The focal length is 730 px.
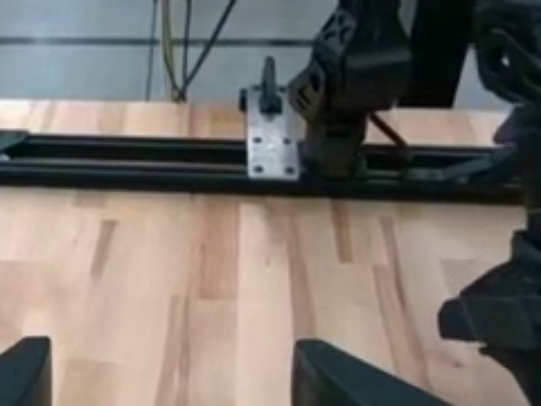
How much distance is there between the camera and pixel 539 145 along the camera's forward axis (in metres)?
0.475

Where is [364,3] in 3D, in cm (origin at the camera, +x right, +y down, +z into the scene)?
(7.0, -16.0, 62.7)

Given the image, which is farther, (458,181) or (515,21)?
(458,181)

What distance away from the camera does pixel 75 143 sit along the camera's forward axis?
0.769 m

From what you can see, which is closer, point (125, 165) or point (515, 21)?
point (515, 21)

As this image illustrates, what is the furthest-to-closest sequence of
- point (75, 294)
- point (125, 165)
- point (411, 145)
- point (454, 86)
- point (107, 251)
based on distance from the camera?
point (454, 86)
point (411, 145)
point (125, 165)
point (107, 251)
point (75, 294)

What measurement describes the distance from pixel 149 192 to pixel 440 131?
1.068 feet

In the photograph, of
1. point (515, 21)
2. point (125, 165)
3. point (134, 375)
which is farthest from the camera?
point (125, 165)

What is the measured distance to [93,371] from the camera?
1.782 ft

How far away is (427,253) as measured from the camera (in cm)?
69.3

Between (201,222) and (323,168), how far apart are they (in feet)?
0.428

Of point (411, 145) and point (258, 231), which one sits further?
point (411, 145)

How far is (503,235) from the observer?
28.52 inches

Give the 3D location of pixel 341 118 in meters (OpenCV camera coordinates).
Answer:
(0.060, -0.077, 0.706)

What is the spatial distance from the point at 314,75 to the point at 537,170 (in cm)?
25.5

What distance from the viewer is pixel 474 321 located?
48.6 cm

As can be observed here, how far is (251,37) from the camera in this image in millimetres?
3005

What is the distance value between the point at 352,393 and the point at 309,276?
0.568 m

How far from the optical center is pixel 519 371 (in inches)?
19.91

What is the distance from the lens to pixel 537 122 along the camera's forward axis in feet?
1.562

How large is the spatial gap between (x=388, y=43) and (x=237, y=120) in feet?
0.766

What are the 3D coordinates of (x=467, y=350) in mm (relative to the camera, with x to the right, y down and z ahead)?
(147, 115, 604)

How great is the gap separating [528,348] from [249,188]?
31.7 centimetres
